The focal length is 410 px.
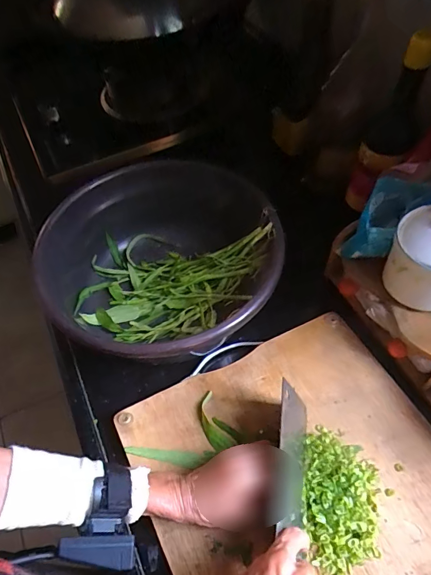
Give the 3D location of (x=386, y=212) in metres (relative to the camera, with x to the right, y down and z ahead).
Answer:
(0.216, -0.090, 0.554)

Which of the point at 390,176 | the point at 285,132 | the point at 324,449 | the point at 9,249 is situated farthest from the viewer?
the point at 9,249

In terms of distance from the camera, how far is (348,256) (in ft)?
1.77

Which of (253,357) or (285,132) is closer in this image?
(253,357)

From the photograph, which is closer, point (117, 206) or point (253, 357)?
point (253, 357)

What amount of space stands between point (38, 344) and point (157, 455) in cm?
129.1

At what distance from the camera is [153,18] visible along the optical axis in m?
0.77

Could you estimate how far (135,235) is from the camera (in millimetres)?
646

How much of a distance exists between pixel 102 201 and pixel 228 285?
22.1 centimetres

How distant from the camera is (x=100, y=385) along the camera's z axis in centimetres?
51.0

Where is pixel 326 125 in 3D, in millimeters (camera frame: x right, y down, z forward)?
(169, -243, 686)

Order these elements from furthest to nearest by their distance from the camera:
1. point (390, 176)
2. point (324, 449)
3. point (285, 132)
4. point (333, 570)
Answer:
1. point (285, 132)
2. point (390, 176)
3. point (324, 449)
4. point (333, 570)

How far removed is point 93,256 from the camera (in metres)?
0.62

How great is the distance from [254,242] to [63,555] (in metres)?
0.41

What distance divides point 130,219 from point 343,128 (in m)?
0.35

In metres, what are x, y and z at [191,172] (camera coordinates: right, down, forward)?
(-0.038, -0.163, 0.629)

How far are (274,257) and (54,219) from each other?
29.9 centimetres

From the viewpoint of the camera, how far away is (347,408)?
478mm

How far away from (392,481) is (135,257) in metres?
0.47

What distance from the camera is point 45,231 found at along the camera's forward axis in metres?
0.55

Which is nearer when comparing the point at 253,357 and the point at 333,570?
the point at 333,570

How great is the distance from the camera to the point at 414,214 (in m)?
0.48

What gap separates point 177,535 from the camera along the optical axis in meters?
0.40
